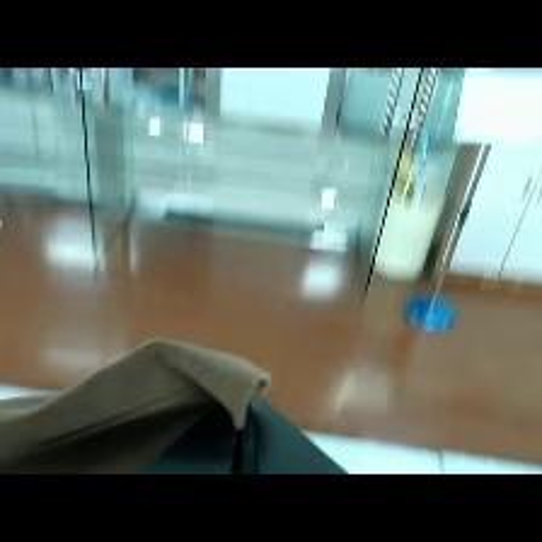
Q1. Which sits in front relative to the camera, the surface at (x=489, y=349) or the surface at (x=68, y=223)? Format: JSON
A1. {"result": "surface at (x=489, y=349)"}

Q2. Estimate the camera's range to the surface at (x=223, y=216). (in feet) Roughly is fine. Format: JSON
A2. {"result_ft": 5}

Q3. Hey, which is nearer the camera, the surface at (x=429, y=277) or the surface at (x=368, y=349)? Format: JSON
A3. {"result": "surface at (x=368, y=349)"}

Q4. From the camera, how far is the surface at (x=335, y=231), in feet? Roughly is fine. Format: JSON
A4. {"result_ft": 5}

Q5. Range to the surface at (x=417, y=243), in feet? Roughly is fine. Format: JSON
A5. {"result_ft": 5}

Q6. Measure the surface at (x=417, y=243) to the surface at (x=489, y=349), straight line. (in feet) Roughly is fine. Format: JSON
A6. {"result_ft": 1}

